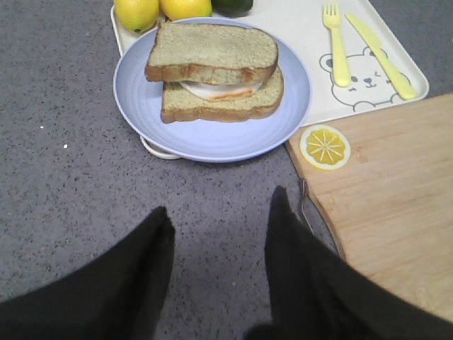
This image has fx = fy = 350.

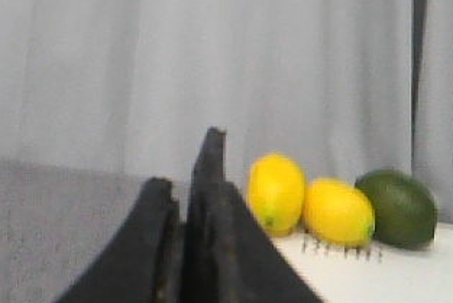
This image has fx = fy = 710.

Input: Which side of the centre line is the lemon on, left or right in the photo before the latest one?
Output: Right.
